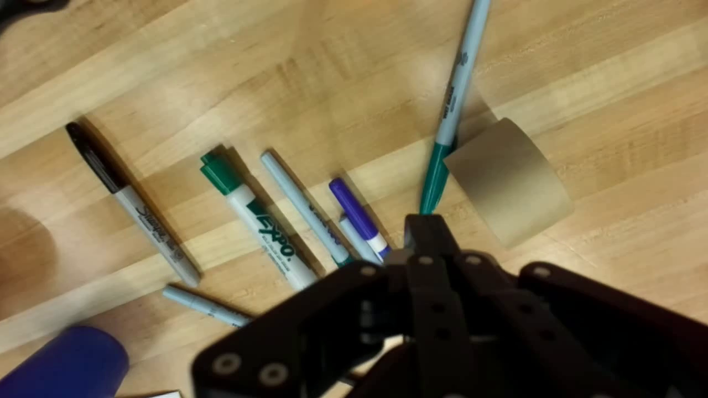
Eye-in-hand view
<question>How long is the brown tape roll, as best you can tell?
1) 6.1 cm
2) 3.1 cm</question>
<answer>1</answer>
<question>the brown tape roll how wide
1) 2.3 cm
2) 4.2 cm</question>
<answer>2</answer>
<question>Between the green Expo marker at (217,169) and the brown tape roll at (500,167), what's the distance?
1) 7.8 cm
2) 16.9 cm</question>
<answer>2</answer>
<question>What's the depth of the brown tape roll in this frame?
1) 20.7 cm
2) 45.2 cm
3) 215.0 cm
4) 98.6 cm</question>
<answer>1</answer>
